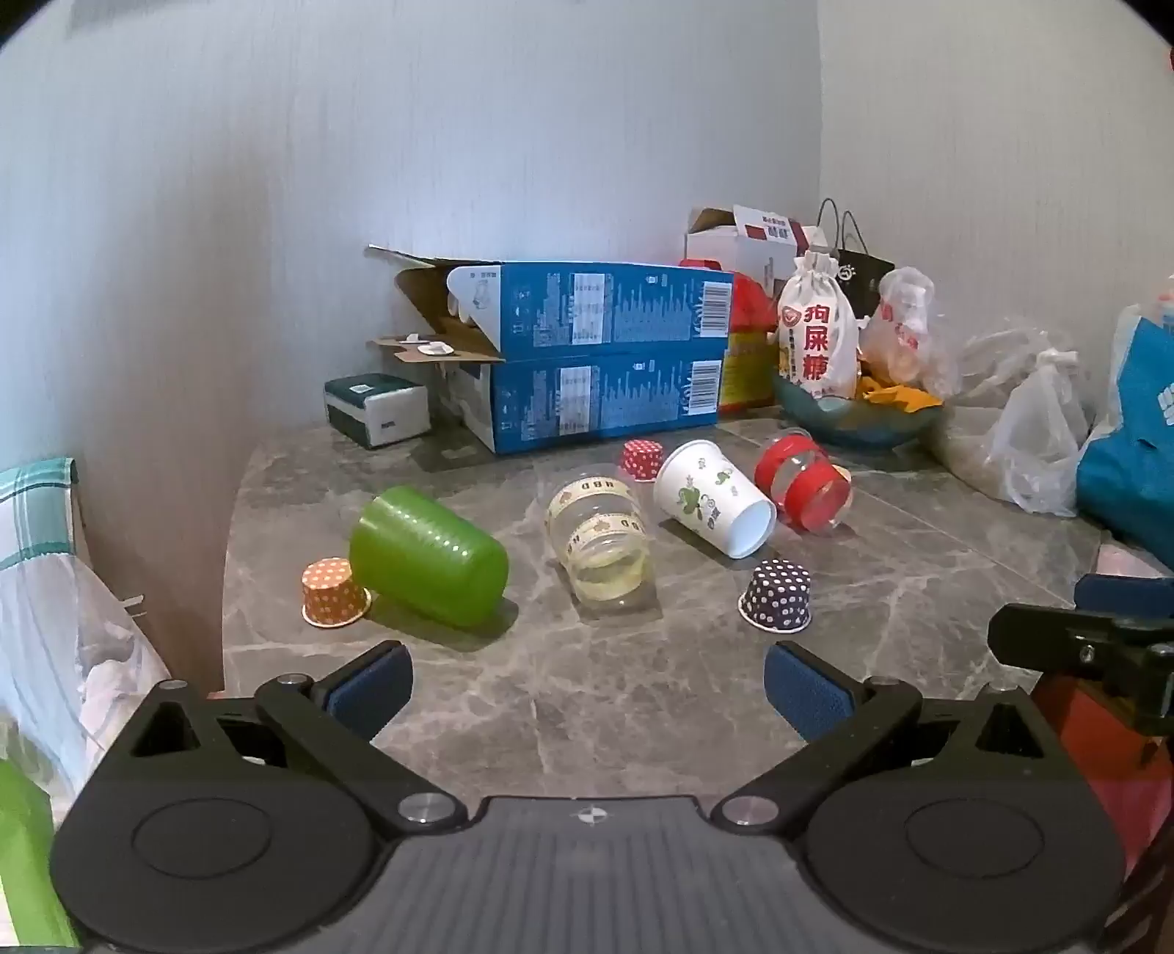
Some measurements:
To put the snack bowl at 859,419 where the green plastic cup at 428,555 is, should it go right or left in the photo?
left
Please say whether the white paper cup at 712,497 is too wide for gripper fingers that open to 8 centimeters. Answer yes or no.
No.
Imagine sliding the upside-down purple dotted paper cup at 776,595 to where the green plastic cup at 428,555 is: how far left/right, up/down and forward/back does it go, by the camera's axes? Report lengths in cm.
left: 20.5, up: 2.6, back: 1.7
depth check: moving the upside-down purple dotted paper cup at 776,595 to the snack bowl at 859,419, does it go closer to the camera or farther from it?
farther
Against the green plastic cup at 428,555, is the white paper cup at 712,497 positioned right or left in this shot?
right
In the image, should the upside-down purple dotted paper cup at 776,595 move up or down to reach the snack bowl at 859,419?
up
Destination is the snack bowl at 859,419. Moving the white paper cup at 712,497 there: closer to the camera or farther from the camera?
farther
